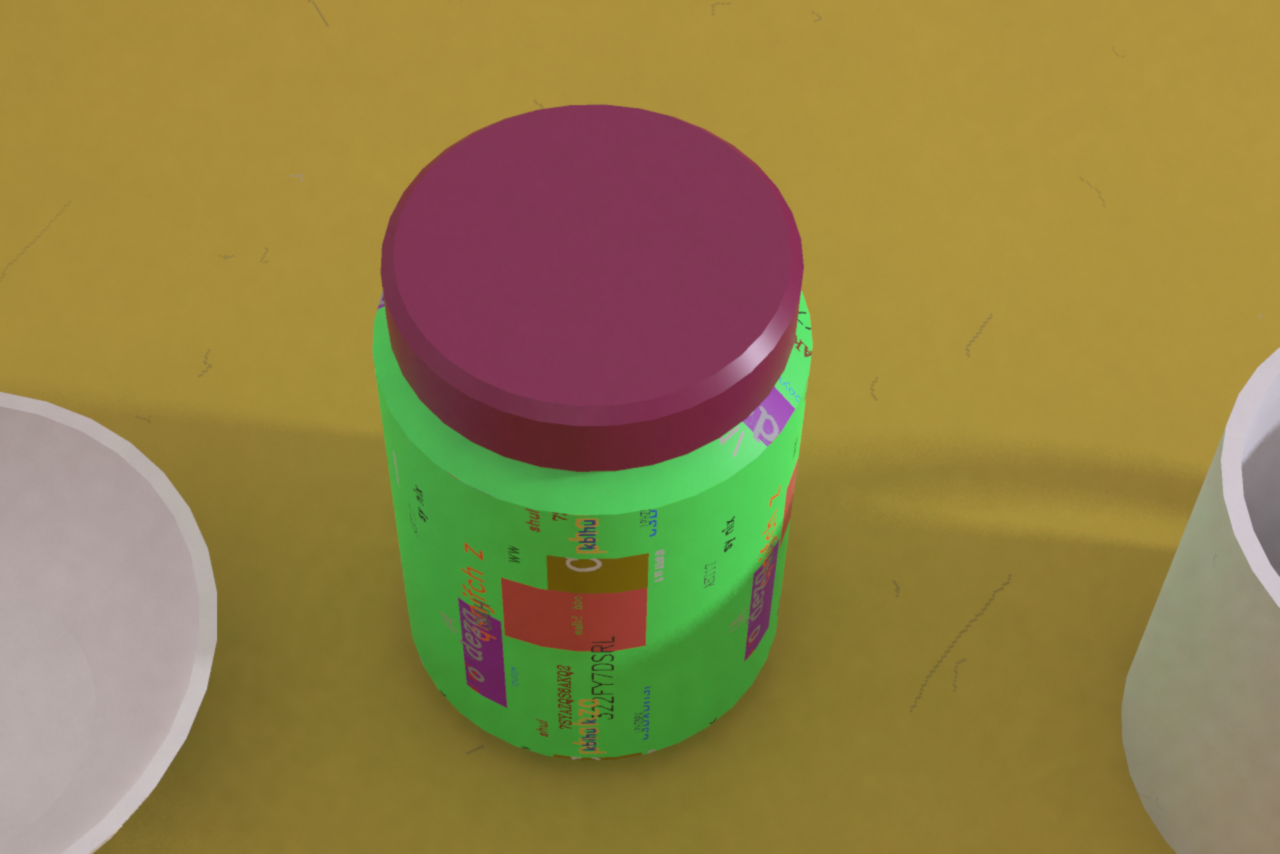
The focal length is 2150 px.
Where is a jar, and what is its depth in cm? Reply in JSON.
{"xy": [592, 423], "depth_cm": 29.7}
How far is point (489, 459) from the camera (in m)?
0.312
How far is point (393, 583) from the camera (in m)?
0.399
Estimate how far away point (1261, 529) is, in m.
0.385
